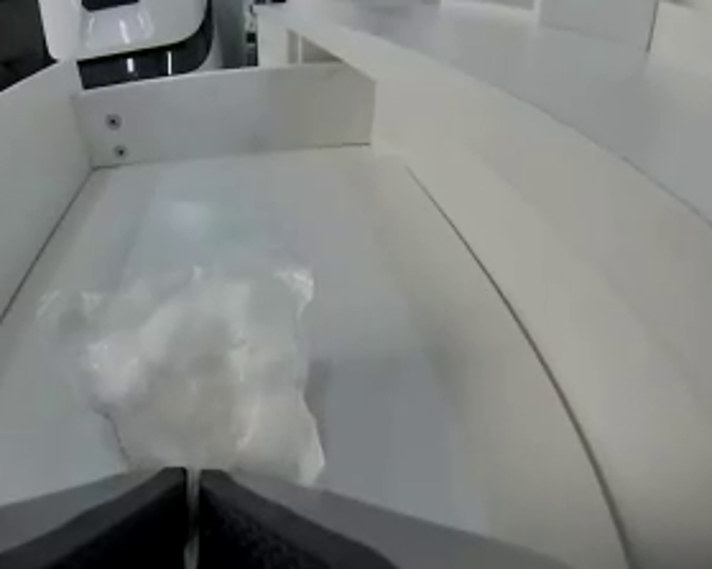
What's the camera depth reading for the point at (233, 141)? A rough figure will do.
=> Roughly 325 millimeters.
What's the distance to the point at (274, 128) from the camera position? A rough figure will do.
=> Around 332 millimeters.
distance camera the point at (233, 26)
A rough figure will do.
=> Its depth is about 1397 millimeters.
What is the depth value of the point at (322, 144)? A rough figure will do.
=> Around 353 millimeters.
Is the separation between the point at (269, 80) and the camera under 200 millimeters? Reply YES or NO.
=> NO
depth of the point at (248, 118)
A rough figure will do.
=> Looks like 322 millimeters.
